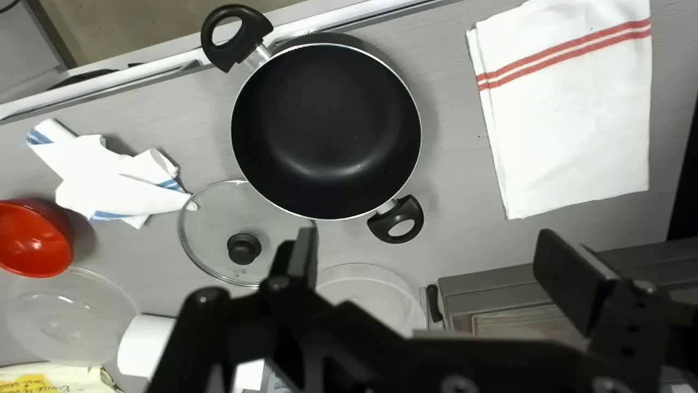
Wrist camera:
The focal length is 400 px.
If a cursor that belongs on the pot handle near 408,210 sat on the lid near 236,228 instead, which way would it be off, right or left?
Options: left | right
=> left
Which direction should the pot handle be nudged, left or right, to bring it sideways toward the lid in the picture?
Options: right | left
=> left
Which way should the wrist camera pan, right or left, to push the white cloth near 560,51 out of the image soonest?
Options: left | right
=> left
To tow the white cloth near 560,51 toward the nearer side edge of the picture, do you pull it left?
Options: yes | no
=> no
